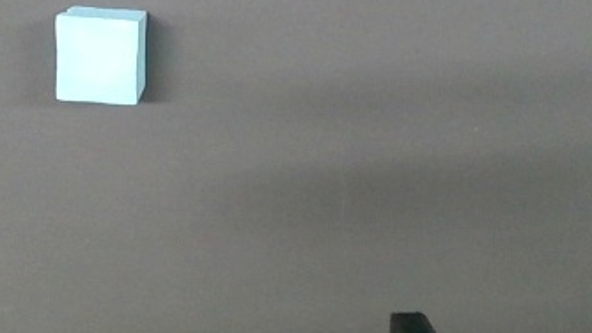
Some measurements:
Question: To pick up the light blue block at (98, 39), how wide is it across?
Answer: 2.4 in

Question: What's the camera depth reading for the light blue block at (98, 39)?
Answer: 18.8 in

